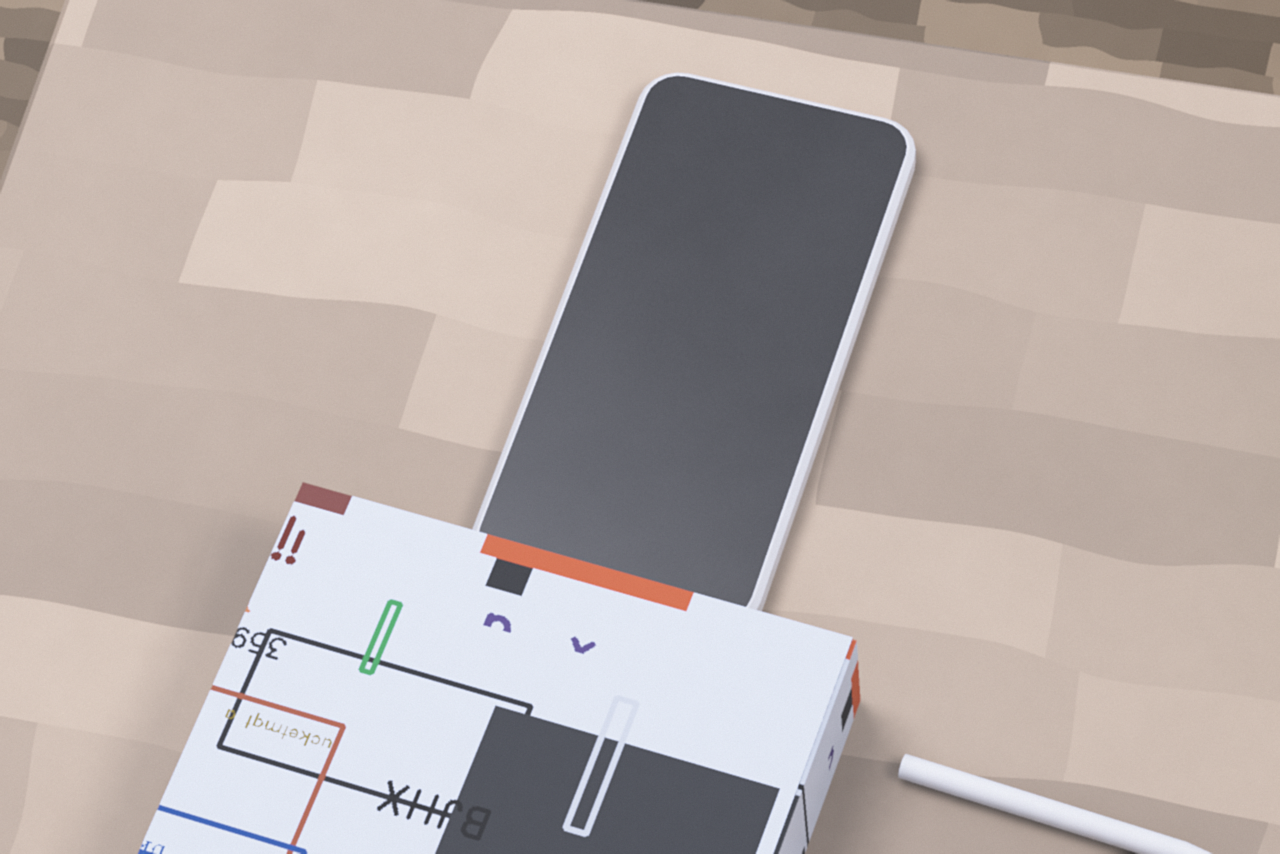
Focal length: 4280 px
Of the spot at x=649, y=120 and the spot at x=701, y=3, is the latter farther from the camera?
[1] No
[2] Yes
2
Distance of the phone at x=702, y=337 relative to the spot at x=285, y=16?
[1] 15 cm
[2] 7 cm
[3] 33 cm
1
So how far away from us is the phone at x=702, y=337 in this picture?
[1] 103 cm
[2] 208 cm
1
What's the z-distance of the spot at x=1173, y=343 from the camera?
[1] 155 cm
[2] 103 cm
2
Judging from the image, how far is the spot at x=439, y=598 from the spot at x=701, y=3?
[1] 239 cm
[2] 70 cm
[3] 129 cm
3
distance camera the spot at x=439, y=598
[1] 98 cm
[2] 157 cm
1
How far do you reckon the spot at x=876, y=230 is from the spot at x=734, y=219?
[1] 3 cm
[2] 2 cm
1
